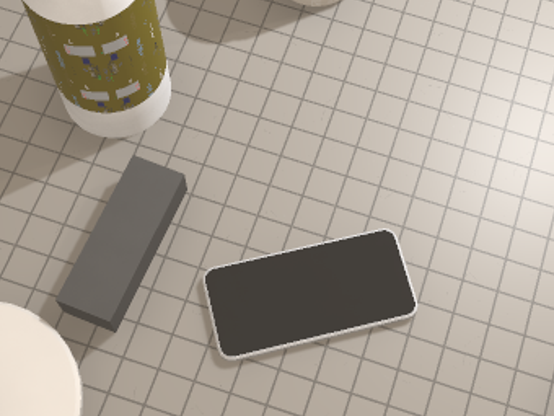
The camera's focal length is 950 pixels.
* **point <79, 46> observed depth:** 65 centimeters.
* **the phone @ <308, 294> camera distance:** 71 centimeters.
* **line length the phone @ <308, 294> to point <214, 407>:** 11 centimeters.
